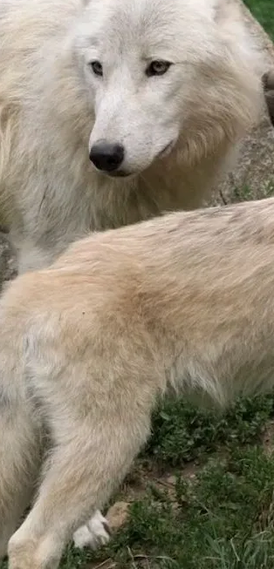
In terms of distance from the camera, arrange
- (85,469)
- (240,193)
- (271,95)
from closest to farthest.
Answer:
(85,469), (271,95), (240,193)

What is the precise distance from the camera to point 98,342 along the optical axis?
403cm

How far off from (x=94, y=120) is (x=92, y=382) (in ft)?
5.09

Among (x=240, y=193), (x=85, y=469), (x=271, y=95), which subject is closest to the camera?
(x=85, y=469)

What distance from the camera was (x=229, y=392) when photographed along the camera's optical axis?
4.37m

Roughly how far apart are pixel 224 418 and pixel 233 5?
199 cm

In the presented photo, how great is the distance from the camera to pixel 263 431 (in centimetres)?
586

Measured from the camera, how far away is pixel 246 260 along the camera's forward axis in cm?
420

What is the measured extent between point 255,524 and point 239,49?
207cm

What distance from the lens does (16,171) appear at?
18.1 feet

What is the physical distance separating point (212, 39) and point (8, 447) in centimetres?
197

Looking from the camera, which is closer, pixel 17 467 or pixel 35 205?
pixel 17 467

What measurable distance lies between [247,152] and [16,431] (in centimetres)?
284

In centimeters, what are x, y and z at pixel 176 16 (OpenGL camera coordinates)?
(17, 113, -500)

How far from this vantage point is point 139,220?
5.41 meters

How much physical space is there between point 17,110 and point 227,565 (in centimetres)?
233

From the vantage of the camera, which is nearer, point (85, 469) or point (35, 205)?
point (85, 469)

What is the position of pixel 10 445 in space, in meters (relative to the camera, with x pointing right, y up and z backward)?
(-0.46, -0.59, -4.34)

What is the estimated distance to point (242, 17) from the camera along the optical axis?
548 centimetres

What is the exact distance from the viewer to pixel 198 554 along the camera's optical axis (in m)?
4.74

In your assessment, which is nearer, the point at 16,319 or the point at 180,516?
the point at 16,319

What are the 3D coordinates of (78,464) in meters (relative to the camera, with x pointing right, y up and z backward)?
(-0.20, -0.61, -4.01)

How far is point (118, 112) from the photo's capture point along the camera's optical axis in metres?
4.78
